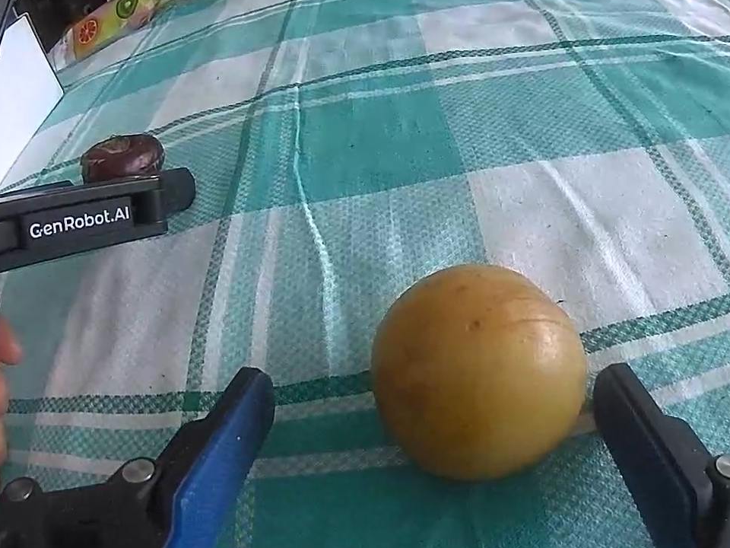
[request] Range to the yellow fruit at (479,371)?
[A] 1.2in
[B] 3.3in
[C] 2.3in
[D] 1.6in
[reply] B
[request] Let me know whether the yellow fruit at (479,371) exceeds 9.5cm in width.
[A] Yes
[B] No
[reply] B
